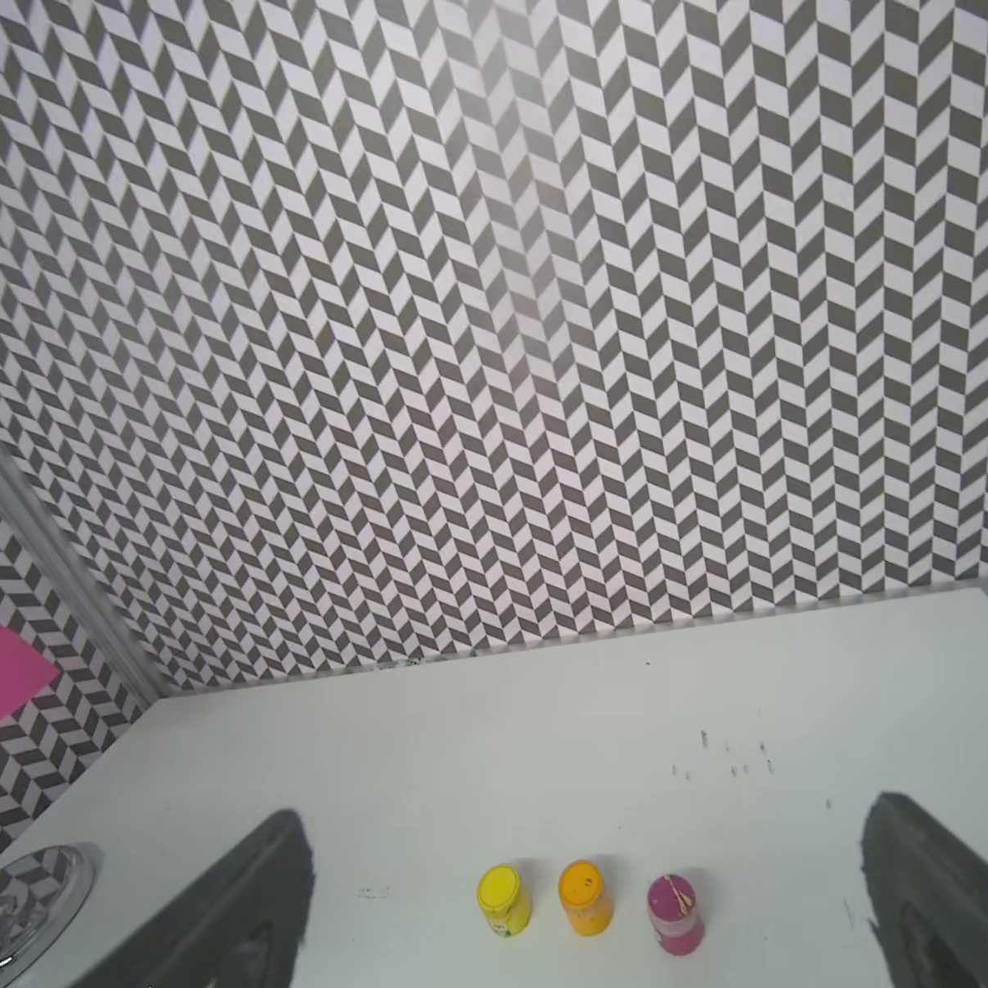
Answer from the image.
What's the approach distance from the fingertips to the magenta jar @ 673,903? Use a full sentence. The magenta jar @ 673,903 lies ahead of the gripper tips, along the gripper axis, by 16.3 centimetres.
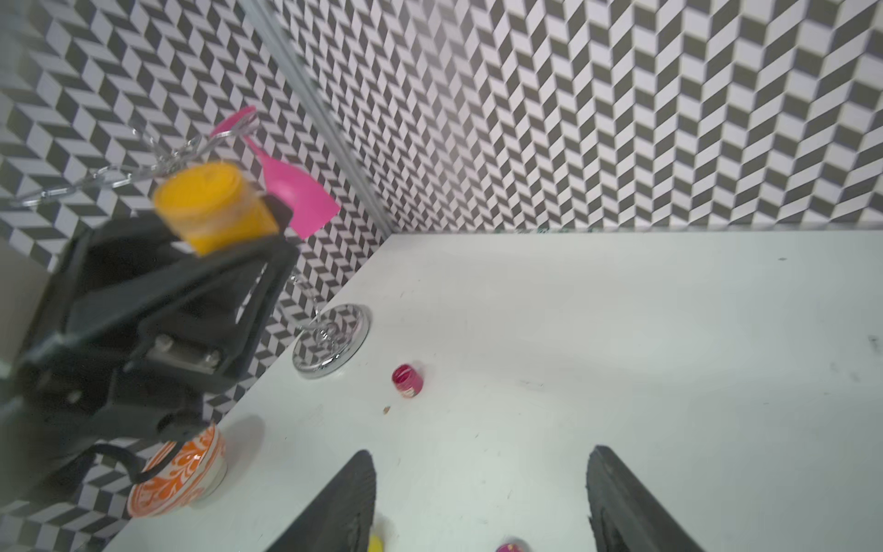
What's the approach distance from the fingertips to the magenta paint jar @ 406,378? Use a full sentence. The magenta paint jar @ 406,378 lies ahead of the gripper tips, along the gripper axis, by 25.4 centimetres.
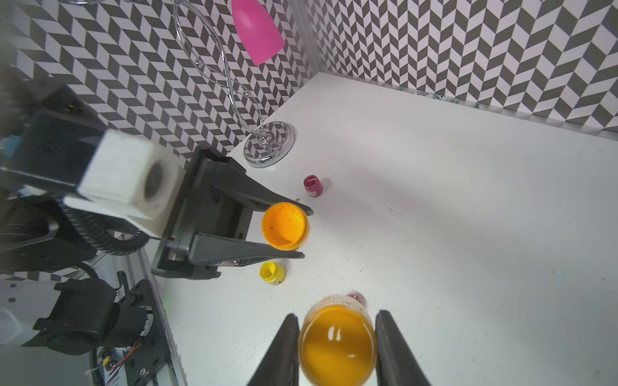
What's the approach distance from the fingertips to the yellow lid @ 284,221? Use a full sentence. The yellow lid @ 284,221 lies ahead of the gripper tips, along the gripper axis, by 7.0 centimetres.
